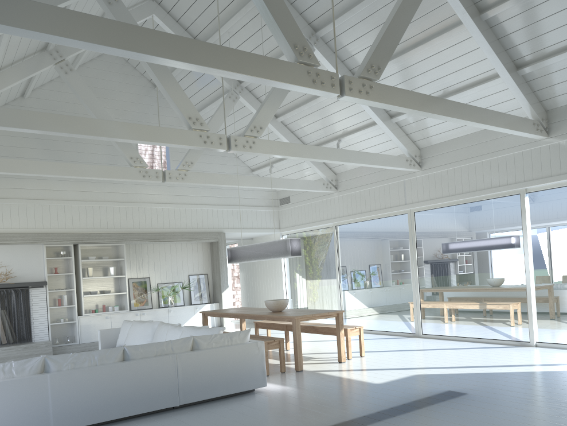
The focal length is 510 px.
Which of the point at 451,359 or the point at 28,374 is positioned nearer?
the point at 28,374

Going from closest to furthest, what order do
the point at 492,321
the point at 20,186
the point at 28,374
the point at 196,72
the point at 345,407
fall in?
the point at 28,374, the point at 345,407, the point at 492,321, the point at 20,186, the point at 196,72

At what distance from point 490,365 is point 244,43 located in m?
6.62

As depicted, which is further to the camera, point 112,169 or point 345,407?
point 112,169

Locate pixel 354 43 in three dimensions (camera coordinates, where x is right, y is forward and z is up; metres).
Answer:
(1.10, 8.16, 2.59)

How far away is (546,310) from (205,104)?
782cm

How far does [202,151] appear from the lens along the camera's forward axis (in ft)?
31.0

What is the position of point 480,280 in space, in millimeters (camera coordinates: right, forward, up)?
(3273, 8326, -1119)

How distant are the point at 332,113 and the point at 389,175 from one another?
5.32ft

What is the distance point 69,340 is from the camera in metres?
9.92

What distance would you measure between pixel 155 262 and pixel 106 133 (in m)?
5.68

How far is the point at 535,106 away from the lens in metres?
7.38

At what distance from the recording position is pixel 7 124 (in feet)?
18.1

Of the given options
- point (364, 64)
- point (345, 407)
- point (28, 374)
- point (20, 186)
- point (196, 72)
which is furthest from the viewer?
point (196, 72)

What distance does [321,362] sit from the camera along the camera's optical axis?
730cm

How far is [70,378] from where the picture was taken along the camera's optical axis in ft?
14.7

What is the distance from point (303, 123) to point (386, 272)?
11.2 feet

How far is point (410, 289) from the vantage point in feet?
31.2

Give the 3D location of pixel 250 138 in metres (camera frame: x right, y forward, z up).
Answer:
(-0.46, 7.30, 1.04)

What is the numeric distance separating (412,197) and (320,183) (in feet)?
7.25

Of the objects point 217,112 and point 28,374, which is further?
point 217,112

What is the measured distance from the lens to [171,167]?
11.5m

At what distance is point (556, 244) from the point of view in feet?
24.2
